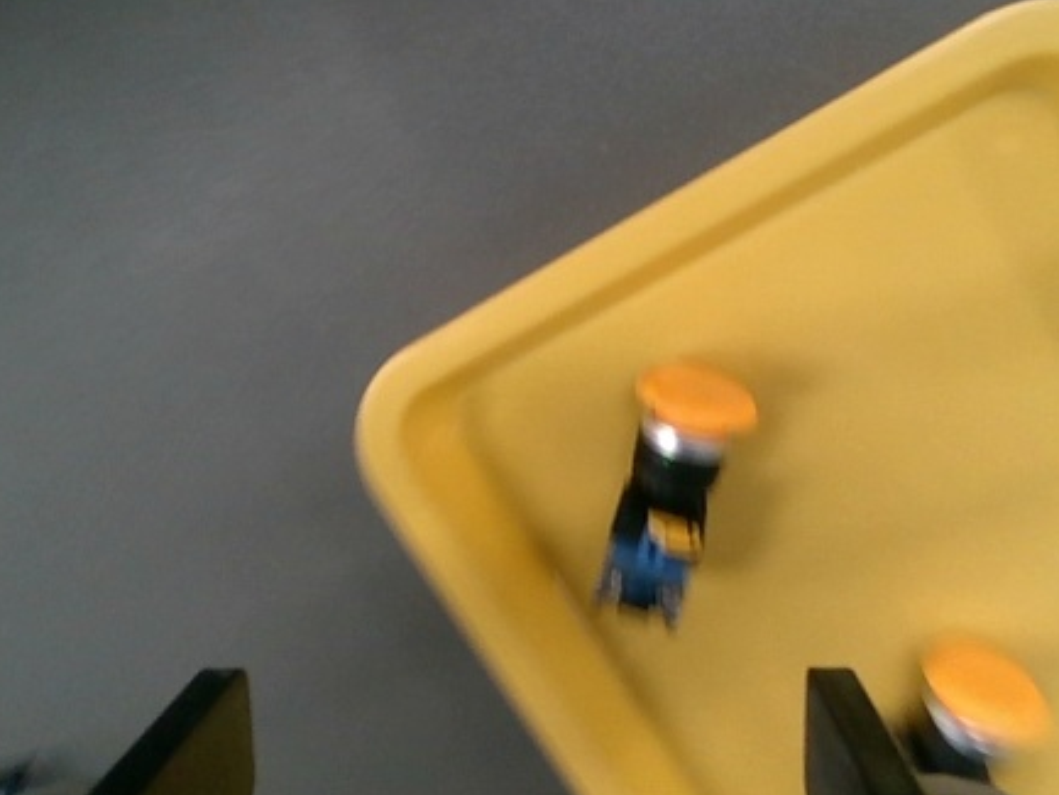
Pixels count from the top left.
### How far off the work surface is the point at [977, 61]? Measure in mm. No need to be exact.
29 millimetres.

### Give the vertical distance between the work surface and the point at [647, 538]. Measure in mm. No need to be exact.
39 millimetres.

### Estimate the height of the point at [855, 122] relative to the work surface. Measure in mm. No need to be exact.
31 millimetres.

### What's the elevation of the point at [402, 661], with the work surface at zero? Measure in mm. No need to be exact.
0 millimetres.

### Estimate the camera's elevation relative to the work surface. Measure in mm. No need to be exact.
305 millimetres.

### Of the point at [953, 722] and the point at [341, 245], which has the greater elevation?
The point at [953, 722].

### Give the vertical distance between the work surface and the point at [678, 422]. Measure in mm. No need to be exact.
40 millimetres.

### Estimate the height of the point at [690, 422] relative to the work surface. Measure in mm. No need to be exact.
40 millimetres.

